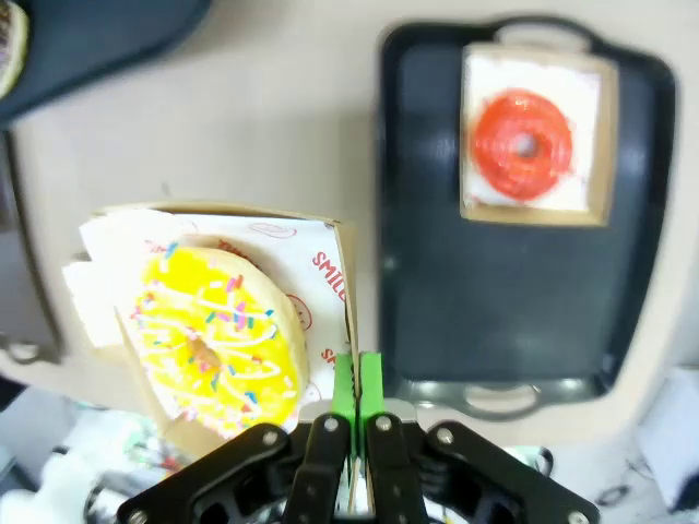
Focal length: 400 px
the point at (301, 444) depth value: 100 millimeters
the red donut at (522, 142) distance from viewpoint: 288 millimeters
depth of the yellow sprinkled donut at (214, 349): 151 millimeters
the red donut at (522, 142) distance from the yellow sprinkled donut at (214, 349): 274 millimeters
distance from the point at (553, 174) to the point at (135, 20): 426 millimeters
the point at (135, 20) depth (from camera): 303 millimeters
deeper object, the point at (221, 133) vs the point at (553, 428): the point at (553, 428)
